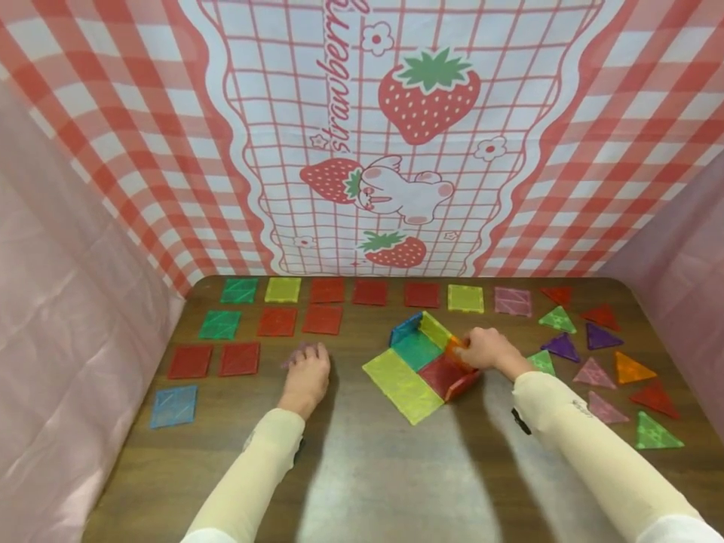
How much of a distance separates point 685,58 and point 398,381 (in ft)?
2.132

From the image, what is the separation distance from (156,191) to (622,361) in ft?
3.046

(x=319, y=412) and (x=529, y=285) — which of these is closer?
(x=319, y=412)

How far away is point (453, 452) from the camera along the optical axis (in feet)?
1.983

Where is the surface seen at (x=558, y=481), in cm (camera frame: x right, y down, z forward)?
(30.4, 36.0, 57.7)

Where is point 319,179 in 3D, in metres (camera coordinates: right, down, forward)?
(-0.069, -0.167, 0.598)

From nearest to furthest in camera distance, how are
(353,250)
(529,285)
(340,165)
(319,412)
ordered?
(340,165)
(319,412)
(353,250)
(529,285)

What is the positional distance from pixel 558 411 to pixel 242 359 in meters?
0.550

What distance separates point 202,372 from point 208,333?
9.3 cm

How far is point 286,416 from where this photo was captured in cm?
50.8

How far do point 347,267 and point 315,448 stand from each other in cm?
40.9

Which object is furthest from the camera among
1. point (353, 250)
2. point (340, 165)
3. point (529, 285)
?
point (529, 285)

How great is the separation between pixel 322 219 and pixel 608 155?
47.3cm

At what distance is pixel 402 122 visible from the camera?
0.489m

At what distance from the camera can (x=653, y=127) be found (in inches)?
20.73

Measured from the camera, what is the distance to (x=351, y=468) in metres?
0.588

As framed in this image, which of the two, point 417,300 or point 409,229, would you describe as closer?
point 409,229

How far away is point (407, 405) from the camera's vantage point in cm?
65.6

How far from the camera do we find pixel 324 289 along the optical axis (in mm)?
847

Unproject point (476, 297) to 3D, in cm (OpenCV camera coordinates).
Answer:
(25.4, 6.3, 81.9)

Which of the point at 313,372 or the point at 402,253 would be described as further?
the point at 402,253

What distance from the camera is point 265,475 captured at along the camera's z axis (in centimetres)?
43.5

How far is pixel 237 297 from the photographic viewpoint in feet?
2.719
